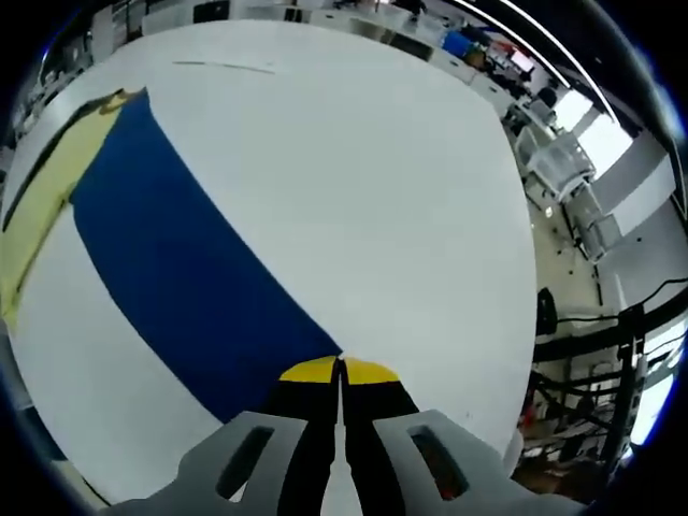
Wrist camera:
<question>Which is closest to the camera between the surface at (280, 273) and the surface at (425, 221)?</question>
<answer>surface at (280, 273)</answer>
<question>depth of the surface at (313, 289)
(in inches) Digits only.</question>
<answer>5.5</answer>
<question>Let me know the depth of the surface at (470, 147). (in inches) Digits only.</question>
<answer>11.0</answer>
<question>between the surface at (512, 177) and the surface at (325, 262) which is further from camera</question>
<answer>surface at (512, 177)</answer>
